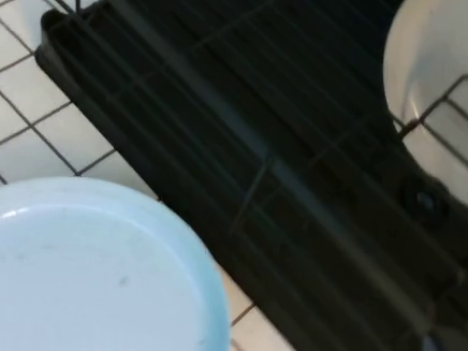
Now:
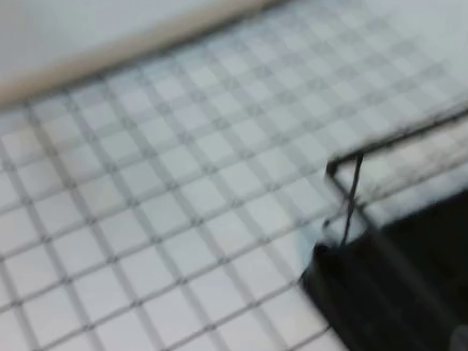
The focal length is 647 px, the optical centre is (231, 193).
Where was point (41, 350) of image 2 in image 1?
out of view
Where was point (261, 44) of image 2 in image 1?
out of view
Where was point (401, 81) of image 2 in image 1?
out of view
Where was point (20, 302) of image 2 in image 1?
out of view
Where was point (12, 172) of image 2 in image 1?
out of view
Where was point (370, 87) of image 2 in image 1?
out of view
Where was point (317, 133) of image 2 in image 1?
out of view
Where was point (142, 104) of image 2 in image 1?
out of view
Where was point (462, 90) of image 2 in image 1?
out of view
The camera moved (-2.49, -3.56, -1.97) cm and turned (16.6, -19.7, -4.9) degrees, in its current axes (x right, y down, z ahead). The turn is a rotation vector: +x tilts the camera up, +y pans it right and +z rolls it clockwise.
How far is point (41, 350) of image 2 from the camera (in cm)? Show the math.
In image 1: out of view, so can't triangulate
Estimated depth: about 47.4 cm
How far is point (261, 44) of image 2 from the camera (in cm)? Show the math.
In image 1: out of view, so can't triangulate
Estimated depth: about 73.0 cm
